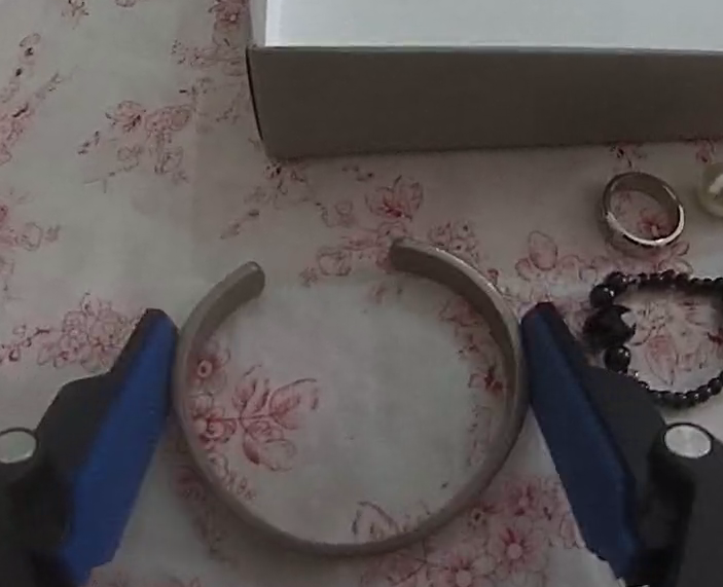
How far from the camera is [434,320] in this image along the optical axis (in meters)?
0.130

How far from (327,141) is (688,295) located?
91mm

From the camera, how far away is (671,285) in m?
0.133

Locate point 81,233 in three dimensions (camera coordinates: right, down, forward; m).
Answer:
(-0.066, -0.012, 0.139)

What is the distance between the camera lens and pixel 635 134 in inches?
5.71

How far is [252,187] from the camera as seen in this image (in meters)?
0.145

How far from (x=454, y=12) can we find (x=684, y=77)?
0.075 metres

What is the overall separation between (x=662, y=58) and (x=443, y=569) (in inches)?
4.43

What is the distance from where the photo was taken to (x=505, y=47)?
0.117 m

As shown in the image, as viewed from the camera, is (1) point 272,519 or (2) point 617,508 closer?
(2) point 617,508

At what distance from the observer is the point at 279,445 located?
11.9 centimetres

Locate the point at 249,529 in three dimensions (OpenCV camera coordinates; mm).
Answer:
(-20, 45, 111)

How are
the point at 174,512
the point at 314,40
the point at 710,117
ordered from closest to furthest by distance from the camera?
the point at 174,512 → the point at 710,117 → the point at 314,40

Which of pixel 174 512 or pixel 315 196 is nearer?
pixel 174 512

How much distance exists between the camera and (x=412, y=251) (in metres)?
0.133

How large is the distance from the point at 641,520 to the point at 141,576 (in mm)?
86

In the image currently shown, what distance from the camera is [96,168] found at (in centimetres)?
14.7

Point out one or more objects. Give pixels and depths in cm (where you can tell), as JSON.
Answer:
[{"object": "silver ring", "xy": [642, 208]}, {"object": "grey metal cuff bangle", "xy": [354, 535]}, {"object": "grey box lid", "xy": [652, 95], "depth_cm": 13.1}, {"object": "black bead bracelet", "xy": [693, 319]}]
